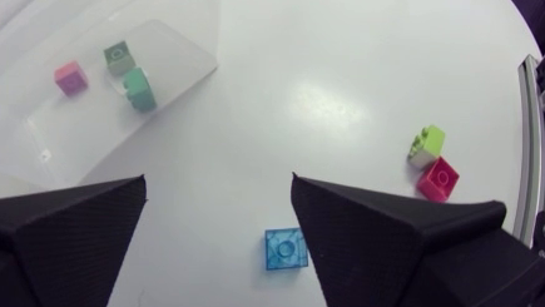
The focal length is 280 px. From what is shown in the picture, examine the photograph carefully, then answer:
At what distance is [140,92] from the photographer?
0.727ft

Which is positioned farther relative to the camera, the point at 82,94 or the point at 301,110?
the point at 301,110

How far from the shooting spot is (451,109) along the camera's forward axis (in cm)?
29.6

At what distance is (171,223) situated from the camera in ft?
0.755

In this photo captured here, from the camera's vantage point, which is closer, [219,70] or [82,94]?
[82,94]

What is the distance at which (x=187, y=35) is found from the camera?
218 mm

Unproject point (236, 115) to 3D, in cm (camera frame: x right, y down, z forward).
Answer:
(-3.6, -3.7, 27.6)

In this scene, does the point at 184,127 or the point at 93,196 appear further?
the point at 184,127

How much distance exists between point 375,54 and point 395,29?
0.070 metres

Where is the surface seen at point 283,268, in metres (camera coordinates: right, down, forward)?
(0.011, 0.087, 0.203)

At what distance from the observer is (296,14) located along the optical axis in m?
0.341

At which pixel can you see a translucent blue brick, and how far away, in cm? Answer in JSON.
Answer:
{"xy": [286, 248], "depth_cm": 21.1}

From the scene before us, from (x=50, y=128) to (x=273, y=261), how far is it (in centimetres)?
19.4

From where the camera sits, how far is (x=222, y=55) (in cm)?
30.6

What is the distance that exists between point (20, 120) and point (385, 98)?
336 mm

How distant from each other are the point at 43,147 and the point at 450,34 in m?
0.524

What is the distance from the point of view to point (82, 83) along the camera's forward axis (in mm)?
159

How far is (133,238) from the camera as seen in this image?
0.221 m
